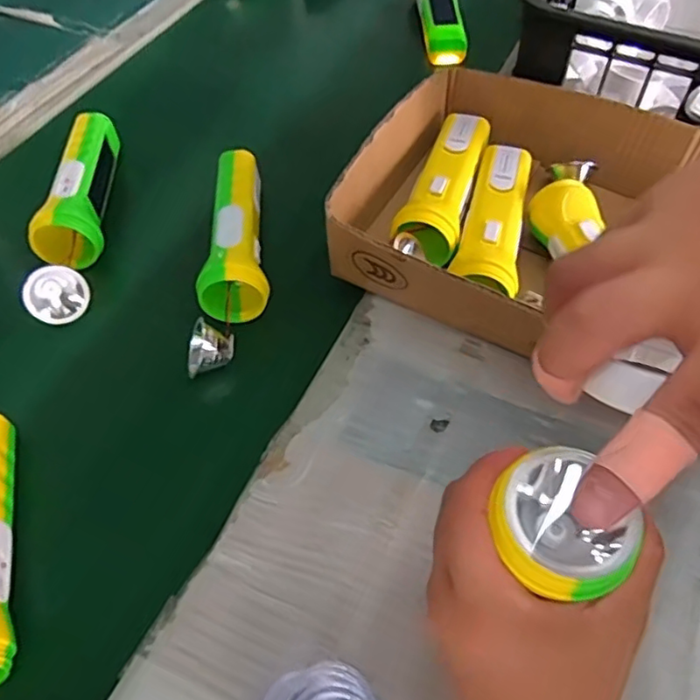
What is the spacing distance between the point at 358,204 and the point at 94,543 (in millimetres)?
293

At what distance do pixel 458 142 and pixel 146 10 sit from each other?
0.47m

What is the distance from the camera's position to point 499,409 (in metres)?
0.40

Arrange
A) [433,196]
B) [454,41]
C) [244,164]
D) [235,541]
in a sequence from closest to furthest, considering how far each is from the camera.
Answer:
[235,541] → [433,196] → [244,164] → [454,41]

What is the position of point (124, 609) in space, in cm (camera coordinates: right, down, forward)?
(-14.4, 16.8, 38.6)

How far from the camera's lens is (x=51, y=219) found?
1.532 ft

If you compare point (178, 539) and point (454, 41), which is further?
point (454, 41)

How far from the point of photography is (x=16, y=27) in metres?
0.72

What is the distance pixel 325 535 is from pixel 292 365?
17.5 cm

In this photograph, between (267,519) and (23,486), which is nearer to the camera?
(267,519)

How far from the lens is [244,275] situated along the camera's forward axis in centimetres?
43.3

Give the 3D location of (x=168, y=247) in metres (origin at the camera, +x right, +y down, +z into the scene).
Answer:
(-0.170, -0.096, 0.574)

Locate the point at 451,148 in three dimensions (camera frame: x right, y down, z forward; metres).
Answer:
(0.085, -0.166, 0.491)

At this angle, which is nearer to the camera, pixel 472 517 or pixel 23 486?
pixel 472 517

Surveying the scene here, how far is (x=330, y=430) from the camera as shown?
0.40 m

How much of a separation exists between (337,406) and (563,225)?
0.710 ft

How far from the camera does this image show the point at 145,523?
1.361 feet

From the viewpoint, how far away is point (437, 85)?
0.51 meters

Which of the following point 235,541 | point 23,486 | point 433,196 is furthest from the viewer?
point 433,196

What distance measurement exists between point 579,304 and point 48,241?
1.429ft

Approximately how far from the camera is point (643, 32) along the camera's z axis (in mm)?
423

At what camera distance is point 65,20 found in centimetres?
72.9

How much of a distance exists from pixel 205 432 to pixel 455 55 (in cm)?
49.0
